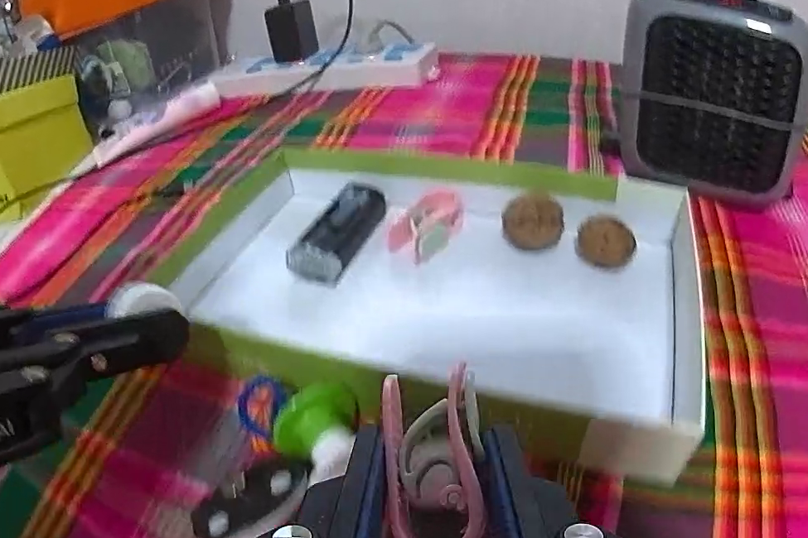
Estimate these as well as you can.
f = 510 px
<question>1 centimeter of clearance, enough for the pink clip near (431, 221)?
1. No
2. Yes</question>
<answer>1.</answer>
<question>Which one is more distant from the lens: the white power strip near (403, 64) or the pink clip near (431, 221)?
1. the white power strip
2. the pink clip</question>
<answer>1.</answer>
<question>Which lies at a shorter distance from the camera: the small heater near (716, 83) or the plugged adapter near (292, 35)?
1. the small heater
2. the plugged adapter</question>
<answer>1.</answer>
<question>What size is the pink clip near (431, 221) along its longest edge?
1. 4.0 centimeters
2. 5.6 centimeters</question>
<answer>1.</answer>
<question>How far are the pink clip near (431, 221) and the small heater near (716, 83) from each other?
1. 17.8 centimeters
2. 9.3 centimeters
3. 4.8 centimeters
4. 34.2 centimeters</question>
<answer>1.</answer>
